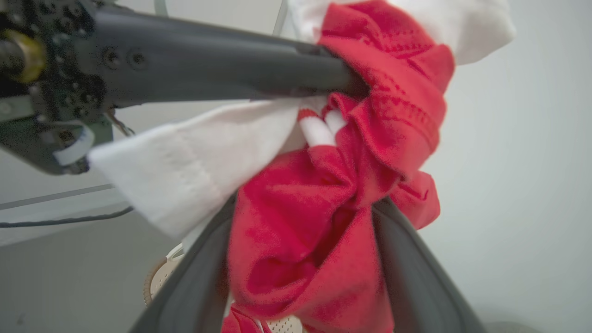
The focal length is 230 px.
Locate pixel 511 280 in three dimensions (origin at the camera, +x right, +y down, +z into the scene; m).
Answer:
(0.431, 0.235, 0.436)

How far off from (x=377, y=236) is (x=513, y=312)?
61.9 cm

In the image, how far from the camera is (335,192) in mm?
75

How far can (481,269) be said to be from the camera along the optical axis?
1.535 feet

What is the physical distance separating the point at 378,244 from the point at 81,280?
0.703m

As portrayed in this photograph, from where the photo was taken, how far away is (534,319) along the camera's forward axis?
41.7 centimetres

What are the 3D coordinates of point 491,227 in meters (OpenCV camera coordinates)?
(0.393, 0.128, 0.448)

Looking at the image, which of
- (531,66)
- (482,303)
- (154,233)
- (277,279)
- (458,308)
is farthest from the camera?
(154,233)

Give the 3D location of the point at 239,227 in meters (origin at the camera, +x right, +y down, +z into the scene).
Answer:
(-0.019, 0.021, 0.075)

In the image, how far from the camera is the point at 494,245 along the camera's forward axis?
0.448 m

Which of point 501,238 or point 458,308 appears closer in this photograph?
point 458,308

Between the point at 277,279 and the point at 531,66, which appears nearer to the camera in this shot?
the point at 277,279

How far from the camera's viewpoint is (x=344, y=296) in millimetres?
73

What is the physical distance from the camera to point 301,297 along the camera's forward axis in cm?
7.0

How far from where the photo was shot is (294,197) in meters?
0.077

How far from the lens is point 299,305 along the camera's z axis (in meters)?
0.070

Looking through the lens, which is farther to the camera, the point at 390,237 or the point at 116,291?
the point at 116,291

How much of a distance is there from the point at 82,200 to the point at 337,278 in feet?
2.430

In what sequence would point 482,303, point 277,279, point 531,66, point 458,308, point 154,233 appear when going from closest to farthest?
point 458,308
point 277,279
point 531,66
point 482,303
point 154,233

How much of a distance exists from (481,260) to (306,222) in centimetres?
57.8

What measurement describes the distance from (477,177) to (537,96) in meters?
0.170

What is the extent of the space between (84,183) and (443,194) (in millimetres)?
852

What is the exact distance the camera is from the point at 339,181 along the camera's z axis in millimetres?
78
